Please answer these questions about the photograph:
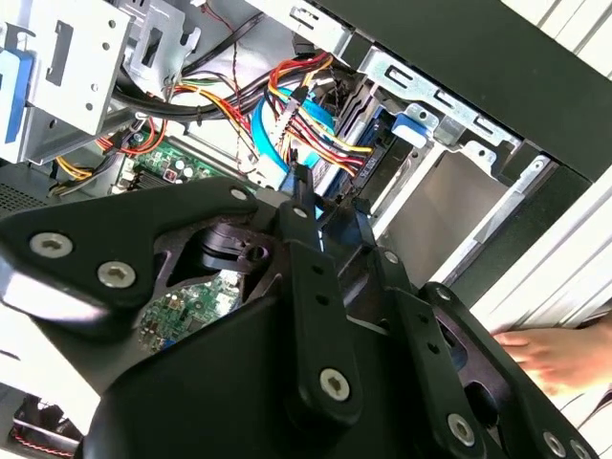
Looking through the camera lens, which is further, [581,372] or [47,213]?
[581,372]

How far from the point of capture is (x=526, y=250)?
7.55 inches

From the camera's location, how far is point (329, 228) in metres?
0.15

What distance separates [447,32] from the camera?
0.15m

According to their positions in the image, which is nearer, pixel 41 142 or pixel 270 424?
pixel 270 424

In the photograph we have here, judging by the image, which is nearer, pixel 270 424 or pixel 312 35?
pixel 270 424

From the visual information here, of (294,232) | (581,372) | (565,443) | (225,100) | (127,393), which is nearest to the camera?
(127,393)

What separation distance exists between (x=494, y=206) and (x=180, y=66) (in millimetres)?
227

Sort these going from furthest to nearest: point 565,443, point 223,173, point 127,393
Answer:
1. point 223,173
2. point 565,443
3. point 127,393

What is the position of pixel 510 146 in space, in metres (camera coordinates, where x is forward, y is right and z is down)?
(0.179, 0.098, -0.038)

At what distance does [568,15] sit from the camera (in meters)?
0.29

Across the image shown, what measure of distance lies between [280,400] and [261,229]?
56mm

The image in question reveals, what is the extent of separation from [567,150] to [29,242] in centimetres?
20.0

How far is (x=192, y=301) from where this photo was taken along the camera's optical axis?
1.385 feet

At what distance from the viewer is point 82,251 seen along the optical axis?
0.07 metres

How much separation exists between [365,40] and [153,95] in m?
0.19

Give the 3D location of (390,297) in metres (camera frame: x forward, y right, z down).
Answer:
(0.101, 0.023, 0.019)

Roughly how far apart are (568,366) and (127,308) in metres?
0.47

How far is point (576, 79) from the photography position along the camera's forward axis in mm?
157

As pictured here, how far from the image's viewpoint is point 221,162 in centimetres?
35.5

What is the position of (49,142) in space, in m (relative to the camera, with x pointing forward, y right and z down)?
(0.219, -0.149, -0.050)

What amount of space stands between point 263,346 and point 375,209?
15.2 centimetres

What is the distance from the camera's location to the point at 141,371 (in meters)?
0.06
